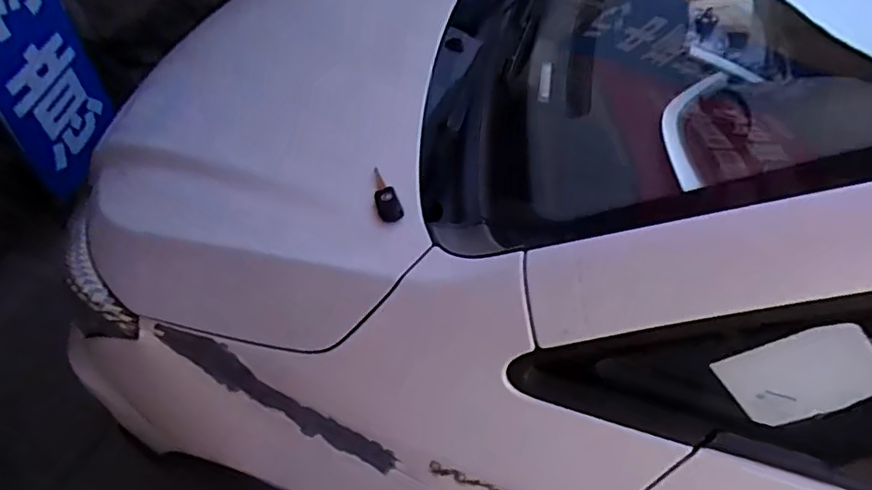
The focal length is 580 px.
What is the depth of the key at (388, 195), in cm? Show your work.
Edges: (374, 168), (396, 222)
True size: about 7.0 cm
Size in the image = sqrt((396 - 374)^2 + (222 - 168)^2) = 58 px
Depth = focal length * true size / size in the image = 580 * 7.0 / 58 = 70.0 cm
